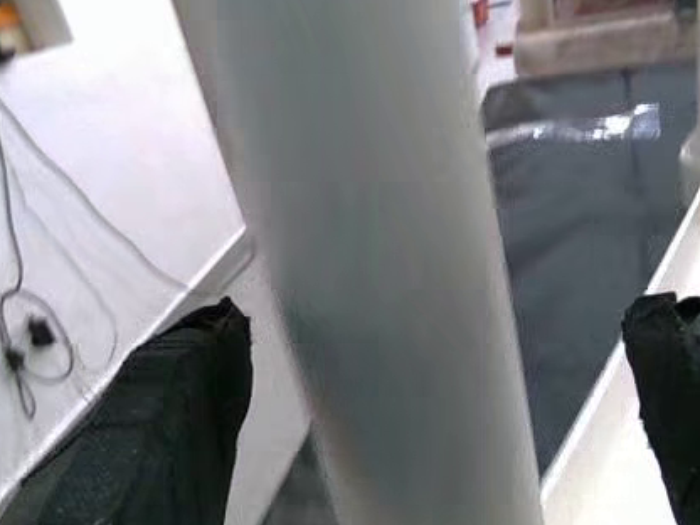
Prompt: Distance of point (455, 429) from the lens?
Response: 9.1 centimeters

Prompt: the depth at point (540, 270)?
Response: 34.4 centimeters

Prompt: Give the depth of point (569, 263) relative to the camera.
Response: 34.4 centimeters

Prompt: Depth check: which is nearer the camera, point (615, 217) or point (680, 384)?
Response: point (680, 384)

Prompt: What's the depth of point (401, 399) in this frame?
Response: 8.9 centimeters

Prompt: Point (524, 498) — depth?
Response: 10.1 centimeters

